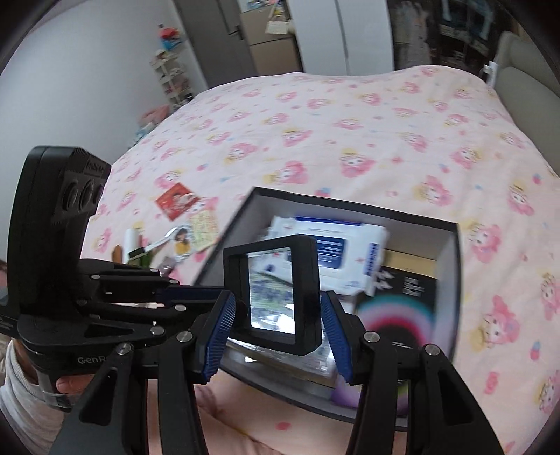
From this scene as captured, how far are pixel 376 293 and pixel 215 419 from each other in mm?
277

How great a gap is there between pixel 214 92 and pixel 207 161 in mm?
789

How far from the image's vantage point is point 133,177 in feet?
2.12

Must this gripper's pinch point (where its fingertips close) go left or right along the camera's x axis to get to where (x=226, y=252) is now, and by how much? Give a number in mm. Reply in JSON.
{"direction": "left", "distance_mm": 38}

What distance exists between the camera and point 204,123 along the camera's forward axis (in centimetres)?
76.3

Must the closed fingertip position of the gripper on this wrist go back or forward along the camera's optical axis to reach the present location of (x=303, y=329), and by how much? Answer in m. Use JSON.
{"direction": "back", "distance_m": 0.025}

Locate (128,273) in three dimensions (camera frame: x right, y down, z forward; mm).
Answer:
(-110, 26, 131)

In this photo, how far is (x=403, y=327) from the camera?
210mm

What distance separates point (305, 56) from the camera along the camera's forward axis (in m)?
1.31

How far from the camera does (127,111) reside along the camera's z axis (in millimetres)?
1563

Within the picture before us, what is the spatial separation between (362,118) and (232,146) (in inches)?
15.74

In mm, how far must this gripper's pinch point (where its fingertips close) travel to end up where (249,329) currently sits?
30

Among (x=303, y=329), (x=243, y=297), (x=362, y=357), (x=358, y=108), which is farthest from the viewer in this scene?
(x=358, y=108)

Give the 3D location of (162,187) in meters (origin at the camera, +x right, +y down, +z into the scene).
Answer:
(-0.328, -0.148, 0.547)

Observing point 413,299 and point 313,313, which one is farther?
point 413,299

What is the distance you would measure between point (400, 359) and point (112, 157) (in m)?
2.48

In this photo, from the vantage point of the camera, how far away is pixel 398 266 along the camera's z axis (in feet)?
0.90

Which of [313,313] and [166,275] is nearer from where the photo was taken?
[313,313]

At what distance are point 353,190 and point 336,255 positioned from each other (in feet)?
0.61

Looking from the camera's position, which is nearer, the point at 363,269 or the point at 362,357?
the point at 362,357

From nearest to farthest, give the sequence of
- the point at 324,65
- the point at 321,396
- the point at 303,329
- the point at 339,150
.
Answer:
the point at 303,329, the point at 321,396, the point at 339,150, the point at 324,65

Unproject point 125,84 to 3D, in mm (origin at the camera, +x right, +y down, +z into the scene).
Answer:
(-1591, -1627, 1394)

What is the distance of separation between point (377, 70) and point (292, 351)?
191.6cm

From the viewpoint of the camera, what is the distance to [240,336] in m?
0.13

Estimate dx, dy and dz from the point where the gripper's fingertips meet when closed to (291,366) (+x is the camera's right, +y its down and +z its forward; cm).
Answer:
(1.5, 11.2, 9.1)

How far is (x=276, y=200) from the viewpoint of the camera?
0.31 m

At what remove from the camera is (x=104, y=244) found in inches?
18.47
